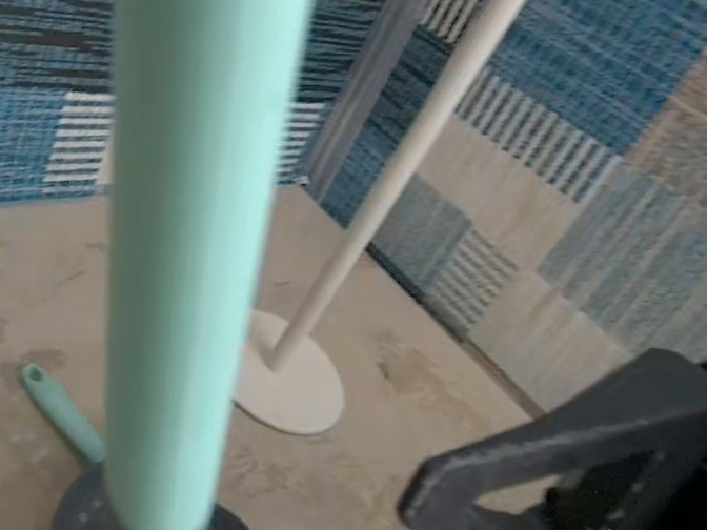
- How far from the camera would you say point [22, 104] is?
- 629 mm, roughly.
- Guess how far point [436, 118] is from the lens.
- I'd say 541 mm.
- Quick sanity check: point [446, 357] more than 1800 mm out from the camera?
- Nope.
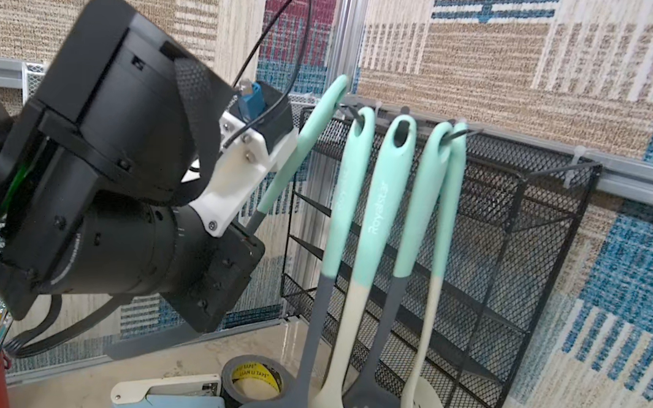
- How far from the camera would you say point [441, 230] is?
- 335 mm, roughly.
- Guess how far point [358, 115] is from the lens.
- I'd say 298 mm.
- Quick sanity check: point [553, 138] more than 1000 mm out from the camera?
- Nope.
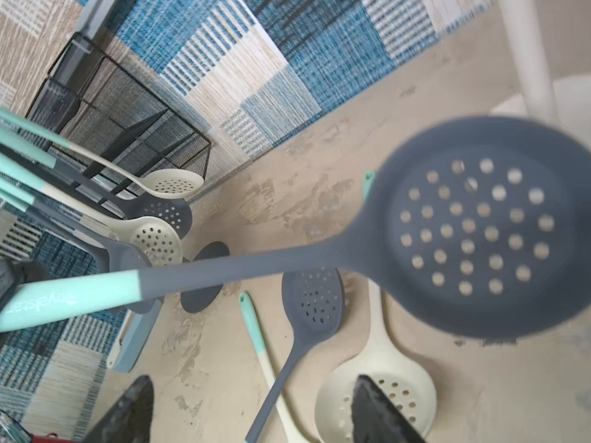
- How far from the camera would you say point [271, 219] is?
- 539 mm, roughly.
- Guess how far point [16, 311] is from the lens.
- I'd say 133 mm.
- Quick sanity check: point [95, 381] more than 1000 mm out from the camera?
- Nope.
